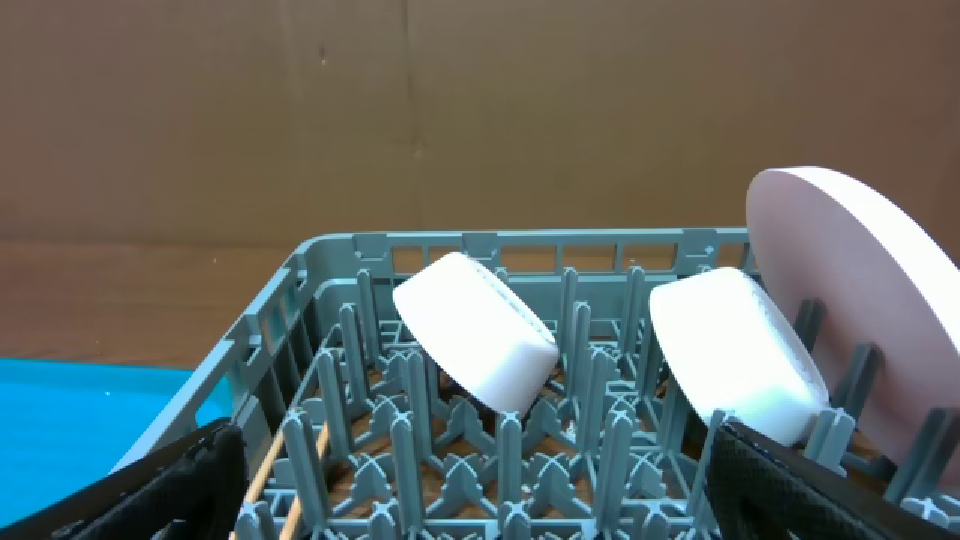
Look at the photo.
In this image, the grey dish rack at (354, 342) sits on the gripper's left.
Along the gripper's pointing direction, the grey dish rack lies ahead of the fingertips by 21.1 cm.
